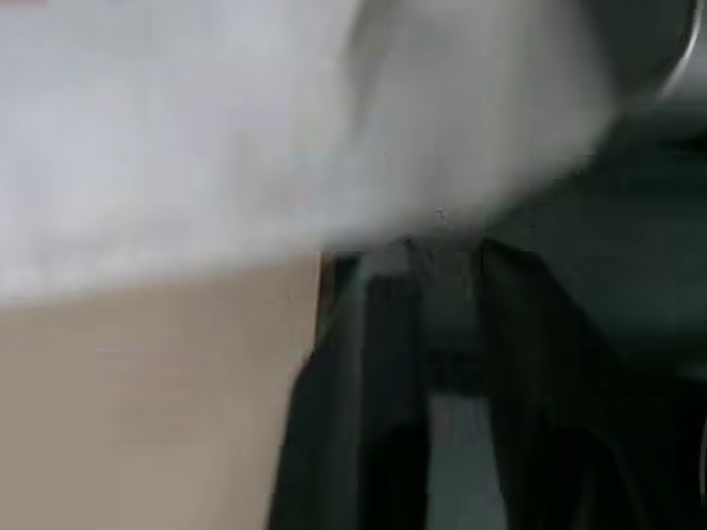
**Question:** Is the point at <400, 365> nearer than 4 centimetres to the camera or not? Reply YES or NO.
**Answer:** NO

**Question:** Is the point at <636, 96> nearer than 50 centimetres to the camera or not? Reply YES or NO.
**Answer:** YES

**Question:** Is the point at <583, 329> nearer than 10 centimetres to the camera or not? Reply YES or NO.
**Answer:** YES

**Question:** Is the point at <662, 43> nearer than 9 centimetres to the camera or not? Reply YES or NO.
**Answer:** NO

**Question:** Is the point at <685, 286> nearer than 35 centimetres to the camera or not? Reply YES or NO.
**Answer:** NO

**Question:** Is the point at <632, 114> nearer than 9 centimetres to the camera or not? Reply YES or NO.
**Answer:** NO

